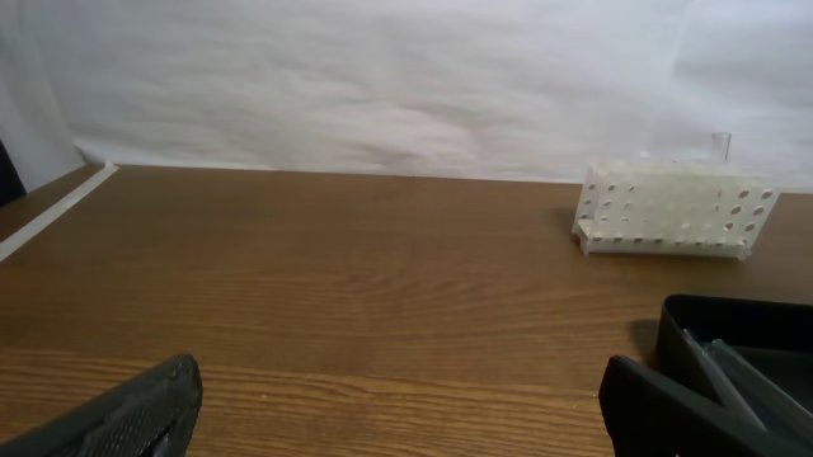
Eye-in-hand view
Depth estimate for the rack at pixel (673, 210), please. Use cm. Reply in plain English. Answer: The distance from the camera to the rack at pixel (673, 210) is 43.1 centimetres.
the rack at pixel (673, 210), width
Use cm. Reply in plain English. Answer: Width-wise, the rack at pixel (673, 210) comes in at 9.9 centimetres.
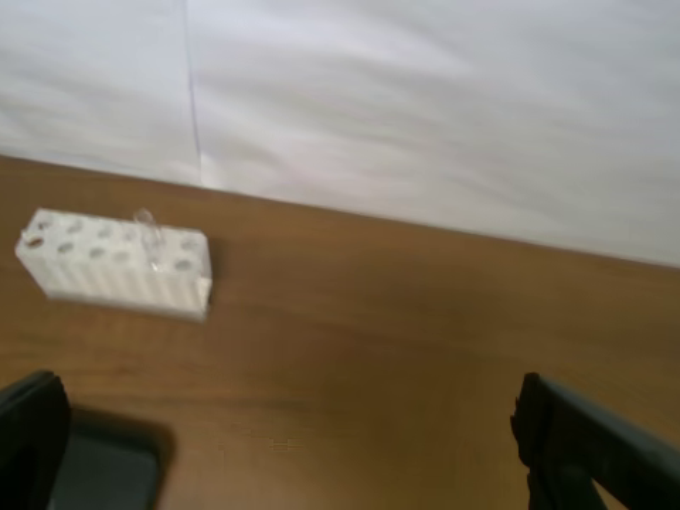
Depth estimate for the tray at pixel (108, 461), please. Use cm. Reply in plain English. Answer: The distance from the camera to the tray at pixel (108, 461) is 42.0 centimetres.
